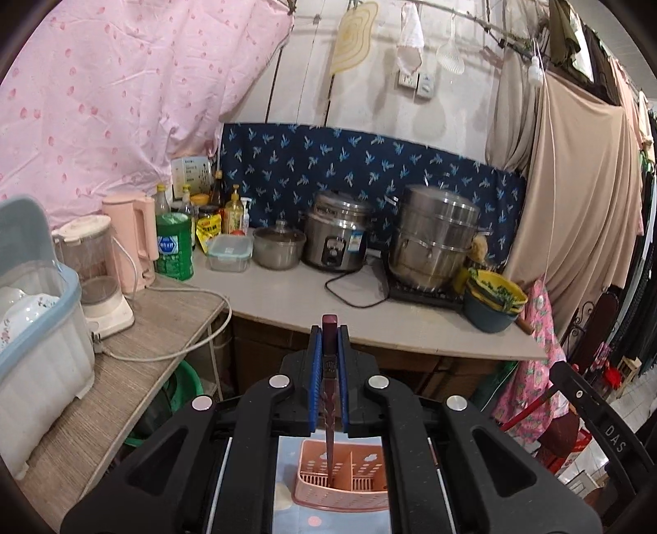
Which is closer: the spot at pixel x=507, y=153, the pink slotted utensil holder at x=343, y=481?
The pink slotted utensil holder at x=343, y=481.
Estimate the real-world distance between the rice cooker at x=336, y=238 and the counter at x=383, y=325.
33.0 cm.
I want to know how far the counter at x=383, y=325 is from the camera.
67.4 cm.
Distance from camera to the steamer pot at x=435, y=242: does it exceed 100 cm? Write 1 for yes and 0 for no.
0
What distance is the rice cooker at x=336, y=238 from the camera at?
84.2 cm.
Tell me the distance from the viewpoint to the side shelf at x=135, y=353.
36.0 cm.
So how far away from us is the spot at pixel x=494, y=341 in this picture?
66.8 cm.
